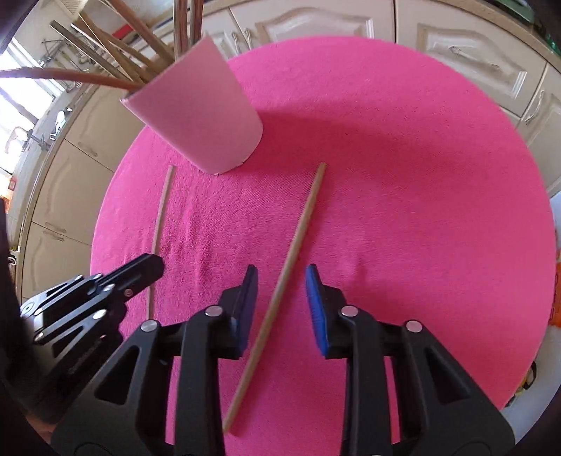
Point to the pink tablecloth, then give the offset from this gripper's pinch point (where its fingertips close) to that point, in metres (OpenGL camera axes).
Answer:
(403,210), offset (0.083, 0.040, -0.003)

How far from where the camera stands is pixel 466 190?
0.395ft

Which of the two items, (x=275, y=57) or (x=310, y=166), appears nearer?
(x=310, y=166)

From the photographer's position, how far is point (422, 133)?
14.6cm

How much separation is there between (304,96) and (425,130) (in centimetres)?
12.1

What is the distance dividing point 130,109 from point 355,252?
18.3 centimetres

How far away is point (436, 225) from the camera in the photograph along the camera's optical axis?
12.2 cm

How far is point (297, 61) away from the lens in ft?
0.734

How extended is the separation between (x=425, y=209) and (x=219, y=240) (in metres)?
0.157

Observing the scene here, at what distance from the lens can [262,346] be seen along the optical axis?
0.419 feet

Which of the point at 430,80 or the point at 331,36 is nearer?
the point at 430,80

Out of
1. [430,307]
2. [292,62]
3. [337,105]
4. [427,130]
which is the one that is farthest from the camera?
[292,62]

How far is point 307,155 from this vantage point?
169 mm

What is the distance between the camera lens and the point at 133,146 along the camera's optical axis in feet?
0.896

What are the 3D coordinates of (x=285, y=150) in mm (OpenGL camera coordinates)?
(3, 55, -176)

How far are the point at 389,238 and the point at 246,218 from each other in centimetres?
10.5

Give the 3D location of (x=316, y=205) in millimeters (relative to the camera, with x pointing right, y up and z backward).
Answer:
(24, 7, -152)

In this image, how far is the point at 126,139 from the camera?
91.2 cm
